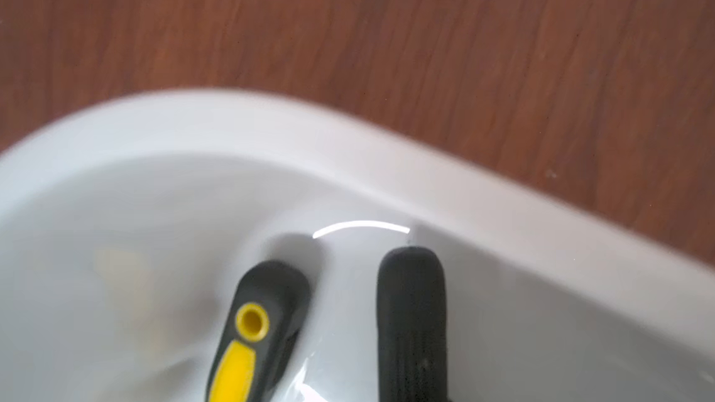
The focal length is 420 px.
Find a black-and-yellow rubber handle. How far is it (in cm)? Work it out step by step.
Location: (269, 305)
Opposite edges: (208, 378), (268, 398)
Span in the image = sqrt((268 - 208)**2 + (398 - 378)**2) = 63 px
Physical span ~ 1.4 cm
Distance = focal length * physical span / span in the image = 420 * 1.4 / 63 = 9.3 cm
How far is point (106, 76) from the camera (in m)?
0.112
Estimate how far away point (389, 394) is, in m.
0.083
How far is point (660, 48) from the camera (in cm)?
8.9
